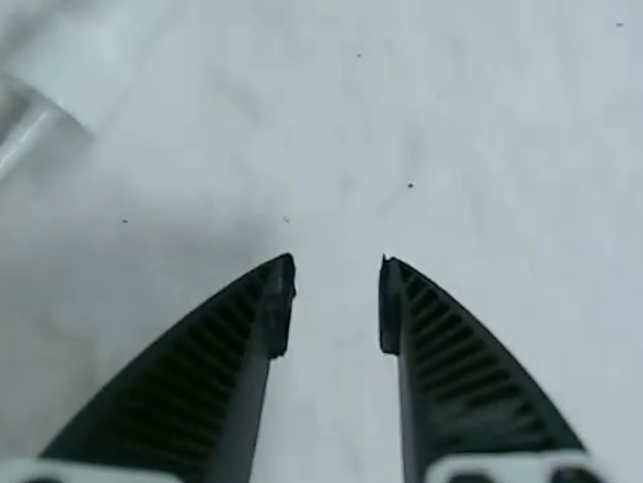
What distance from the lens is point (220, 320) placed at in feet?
0.38

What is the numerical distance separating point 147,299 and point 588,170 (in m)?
0.13

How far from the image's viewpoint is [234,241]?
0.16 metres

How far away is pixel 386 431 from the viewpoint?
167 millimetres

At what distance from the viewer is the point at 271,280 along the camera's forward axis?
0.13 metres

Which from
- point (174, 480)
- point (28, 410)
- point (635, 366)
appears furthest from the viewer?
point (635, 366)

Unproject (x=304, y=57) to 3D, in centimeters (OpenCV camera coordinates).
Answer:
(-0.5, -5.0, 16.9)

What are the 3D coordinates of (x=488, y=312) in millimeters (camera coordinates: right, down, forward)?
(47, 20, 178)

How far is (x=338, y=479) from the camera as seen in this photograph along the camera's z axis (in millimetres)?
163

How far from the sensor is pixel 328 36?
172 millimetres

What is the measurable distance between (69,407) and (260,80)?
0.09m

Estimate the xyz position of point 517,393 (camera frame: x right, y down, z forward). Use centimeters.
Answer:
(2.9, 2.3, 9.6)

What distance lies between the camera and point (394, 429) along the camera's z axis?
16.8 cm

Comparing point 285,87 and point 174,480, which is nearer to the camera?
point 174,480

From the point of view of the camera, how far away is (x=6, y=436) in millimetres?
144

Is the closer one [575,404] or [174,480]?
[174,480]

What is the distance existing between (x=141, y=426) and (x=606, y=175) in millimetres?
159

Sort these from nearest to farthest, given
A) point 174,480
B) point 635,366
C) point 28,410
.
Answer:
1. point 174,480
2. point 28,410
3. point 635,366

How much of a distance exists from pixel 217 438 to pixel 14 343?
0.08 metres

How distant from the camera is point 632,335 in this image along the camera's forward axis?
19.0 cm

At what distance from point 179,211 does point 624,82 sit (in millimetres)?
145

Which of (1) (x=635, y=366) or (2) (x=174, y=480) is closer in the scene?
(2) (x=174, y=480)
